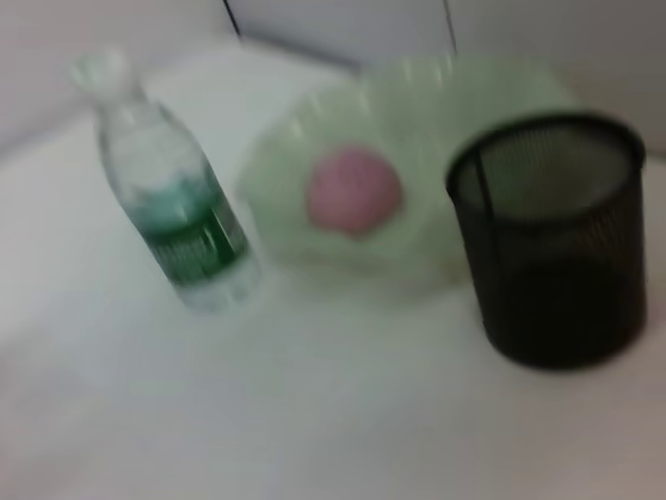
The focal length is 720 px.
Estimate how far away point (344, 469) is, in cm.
35.6
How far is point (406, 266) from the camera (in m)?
0.450
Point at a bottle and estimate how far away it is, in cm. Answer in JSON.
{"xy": [171, 205], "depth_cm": 42.1}
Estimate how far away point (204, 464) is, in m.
0.387
